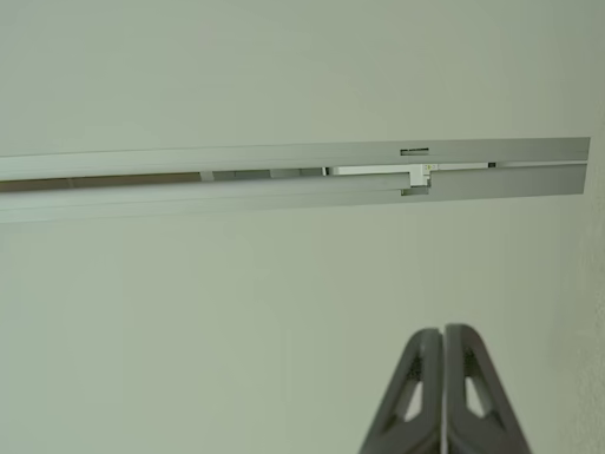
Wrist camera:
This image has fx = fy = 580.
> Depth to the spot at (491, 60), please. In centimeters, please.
65.6
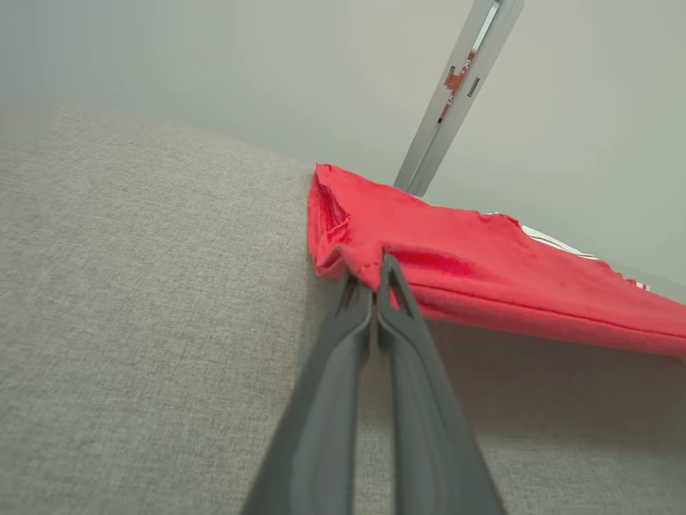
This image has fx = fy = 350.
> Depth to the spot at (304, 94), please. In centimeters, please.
63.6
